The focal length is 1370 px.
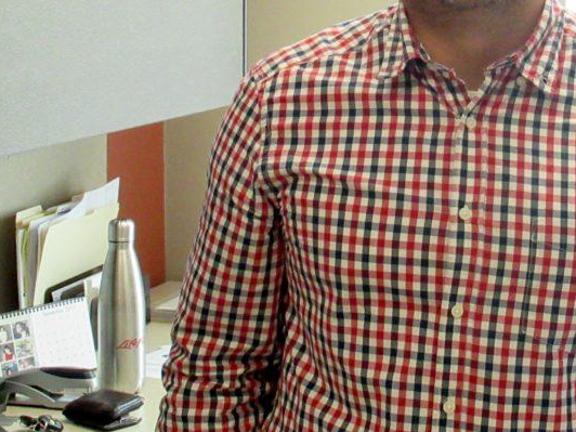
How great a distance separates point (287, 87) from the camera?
159 centimetres

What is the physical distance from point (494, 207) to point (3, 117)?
849 millimetres

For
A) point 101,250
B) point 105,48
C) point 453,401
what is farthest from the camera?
point 101,250

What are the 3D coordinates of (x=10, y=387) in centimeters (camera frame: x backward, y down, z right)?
(-231, 29, -47)

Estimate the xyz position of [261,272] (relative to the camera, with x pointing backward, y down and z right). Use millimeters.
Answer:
(-1581, 65, -31)

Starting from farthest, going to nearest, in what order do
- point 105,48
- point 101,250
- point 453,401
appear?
point 101,250
point 105,48
point 453,401

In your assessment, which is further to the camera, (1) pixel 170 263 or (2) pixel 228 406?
(1) pixel 170 263

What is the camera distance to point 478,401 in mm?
1492

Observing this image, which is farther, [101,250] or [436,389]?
[101,250]

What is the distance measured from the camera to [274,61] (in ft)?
5.37

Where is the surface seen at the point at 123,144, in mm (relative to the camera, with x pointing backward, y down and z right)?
(-3013, -158, -362)

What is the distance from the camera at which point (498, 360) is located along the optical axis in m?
1.49

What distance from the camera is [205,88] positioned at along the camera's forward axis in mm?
2576

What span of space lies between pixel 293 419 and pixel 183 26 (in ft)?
3.57

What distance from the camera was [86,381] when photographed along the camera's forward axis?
2368 millimetres

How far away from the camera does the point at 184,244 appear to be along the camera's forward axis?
3189 mm

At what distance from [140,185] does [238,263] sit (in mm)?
1555

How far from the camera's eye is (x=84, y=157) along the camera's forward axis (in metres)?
2.79

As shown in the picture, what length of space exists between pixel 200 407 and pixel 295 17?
1592 millimetres

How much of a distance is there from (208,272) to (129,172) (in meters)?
1.50

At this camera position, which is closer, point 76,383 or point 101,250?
point 76,383

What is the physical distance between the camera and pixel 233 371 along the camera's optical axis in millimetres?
1601

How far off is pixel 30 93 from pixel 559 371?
0.98 m
